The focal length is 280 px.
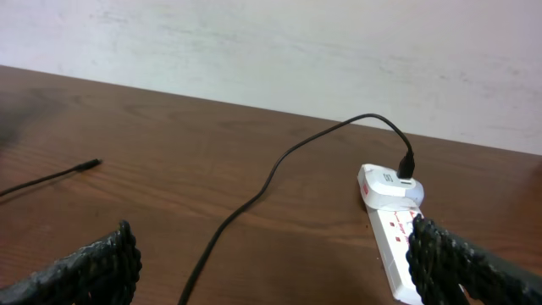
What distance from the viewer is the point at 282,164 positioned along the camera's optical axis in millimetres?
432

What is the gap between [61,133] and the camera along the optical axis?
439 millimetres

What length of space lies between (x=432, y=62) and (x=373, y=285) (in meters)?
0.46

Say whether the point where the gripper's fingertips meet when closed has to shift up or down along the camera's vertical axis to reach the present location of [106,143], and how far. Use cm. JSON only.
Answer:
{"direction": "up", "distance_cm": 4.7}

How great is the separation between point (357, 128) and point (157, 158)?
0.40 meters

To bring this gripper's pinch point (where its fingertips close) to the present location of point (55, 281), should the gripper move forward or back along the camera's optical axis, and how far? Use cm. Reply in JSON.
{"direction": "back", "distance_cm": 3.0}

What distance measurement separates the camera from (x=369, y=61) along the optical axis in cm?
54.8

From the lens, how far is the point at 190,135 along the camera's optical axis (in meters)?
0.48

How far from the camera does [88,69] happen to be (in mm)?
613

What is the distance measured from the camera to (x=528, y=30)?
1.612 ft

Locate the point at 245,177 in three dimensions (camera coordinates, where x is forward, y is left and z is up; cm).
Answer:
(39.3, 3.3, -3.8)

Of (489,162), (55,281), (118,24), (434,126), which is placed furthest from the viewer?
(434,126)

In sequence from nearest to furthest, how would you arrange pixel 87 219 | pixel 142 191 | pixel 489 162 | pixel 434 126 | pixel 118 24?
pixel 87 219
pixel 142 191
pixel 489 162
pixel 118 24
pixel 434 126

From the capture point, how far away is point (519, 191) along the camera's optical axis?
1.436ft

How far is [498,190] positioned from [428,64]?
0.26m

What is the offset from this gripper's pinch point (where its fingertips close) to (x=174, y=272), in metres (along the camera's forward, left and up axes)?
(0.162, 0.089, -0.079)

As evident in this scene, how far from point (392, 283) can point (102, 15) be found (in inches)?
26.49

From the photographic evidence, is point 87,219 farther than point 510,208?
No

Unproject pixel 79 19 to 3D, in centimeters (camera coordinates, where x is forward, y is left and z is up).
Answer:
(56.1, 39.0, 27.2)

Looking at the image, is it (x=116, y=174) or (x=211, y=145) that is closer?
(x=116, y=174)

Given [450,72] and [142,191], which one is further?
[450,72]

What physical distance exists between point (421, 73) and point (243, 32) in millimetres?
365

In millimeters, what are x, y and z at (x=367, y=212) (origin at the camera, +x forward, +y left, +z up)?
(349, -127, -78)

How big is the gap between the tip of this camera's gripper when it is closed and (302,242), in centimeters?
22.2

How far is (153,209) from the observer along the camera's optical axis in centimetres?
32.2

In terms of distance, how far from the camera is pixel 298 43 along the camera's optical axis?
1.781 ft

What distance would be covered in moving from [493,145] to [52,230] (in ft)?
2.62
